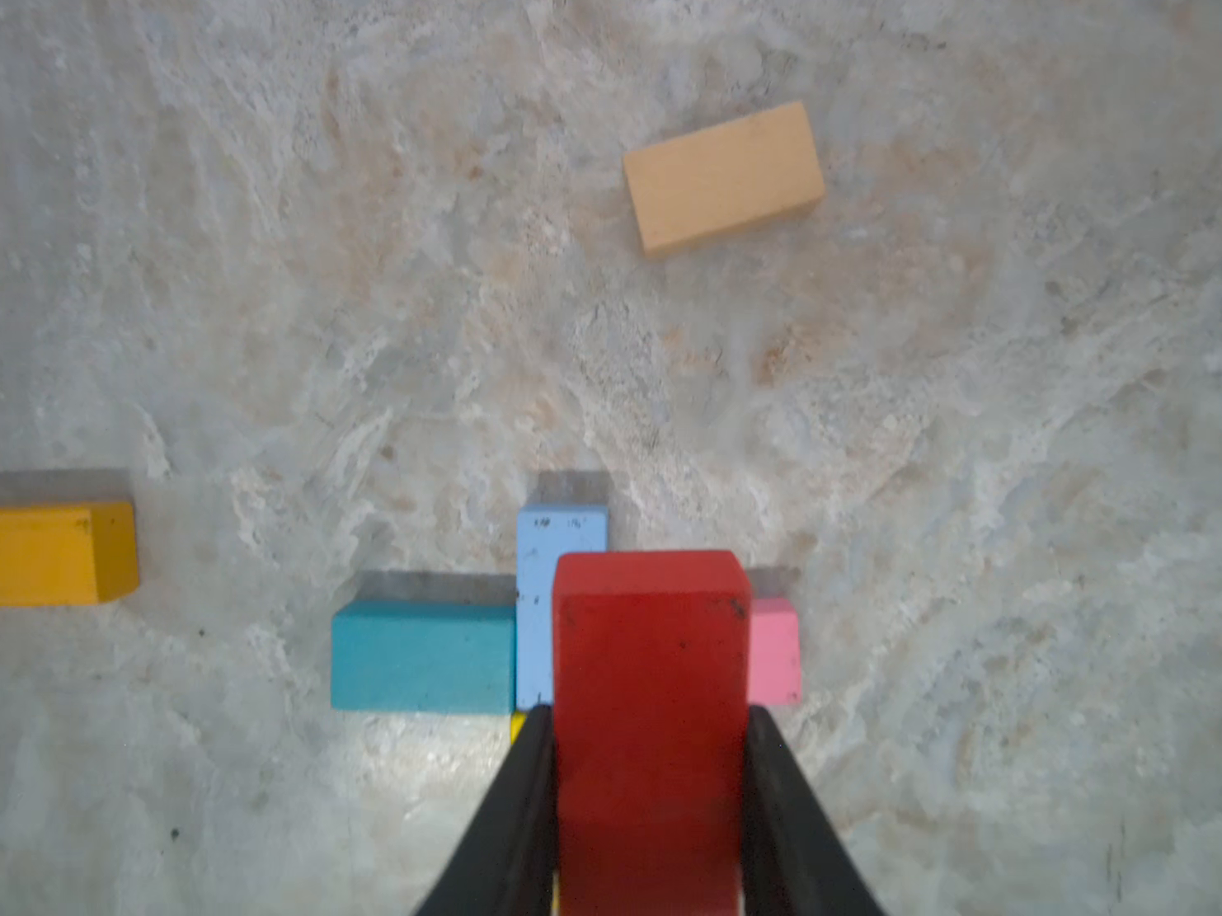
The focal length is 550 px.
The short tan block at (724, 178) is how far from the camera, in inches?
6.9in
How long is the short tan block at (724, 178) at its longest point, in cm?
6.0cm
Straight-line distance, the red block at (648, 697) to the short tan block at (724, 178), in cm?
14.6cm
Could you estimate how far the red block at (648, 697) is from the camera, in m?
0.081m
